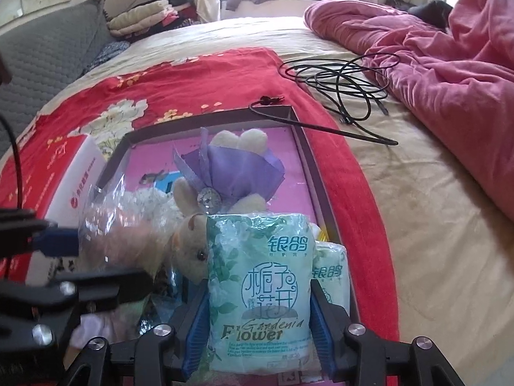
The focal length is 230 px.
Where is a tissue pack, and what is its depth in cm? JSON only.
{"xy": [261, 255], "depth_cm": 10.1}
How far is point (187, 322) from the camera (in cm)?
8.2
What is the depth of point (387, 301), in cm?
15.0
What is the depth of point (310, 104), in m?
0.31
